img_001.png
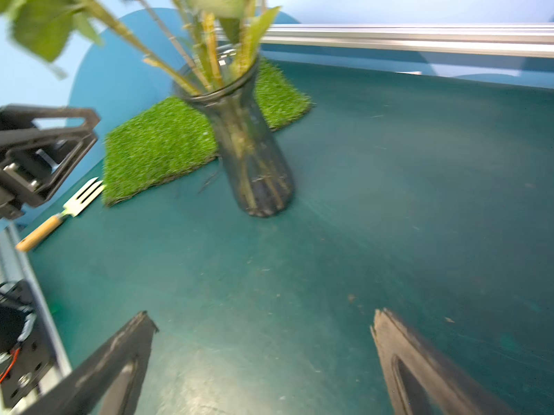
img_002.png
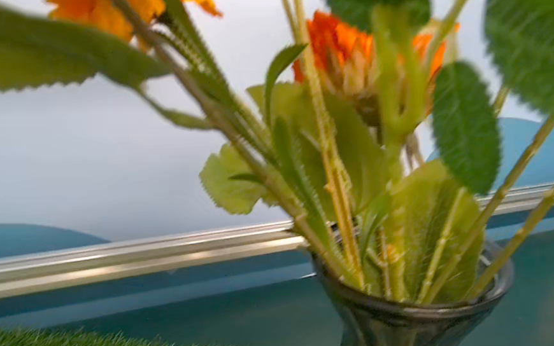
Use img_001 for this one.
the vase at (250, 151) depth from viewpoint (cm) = 30
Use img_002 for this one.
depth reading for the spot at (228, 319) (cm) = 48
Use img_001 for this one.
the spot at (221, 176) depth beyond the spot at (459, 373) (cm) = 40
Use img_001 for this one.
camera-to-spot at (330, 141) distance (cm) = 45
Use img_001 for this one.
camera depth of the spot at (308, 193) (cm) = 40
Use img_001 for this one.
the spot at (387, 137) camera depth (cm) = 43
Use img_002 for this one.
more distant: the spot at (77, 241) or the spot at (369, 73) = spot at (77, 241)
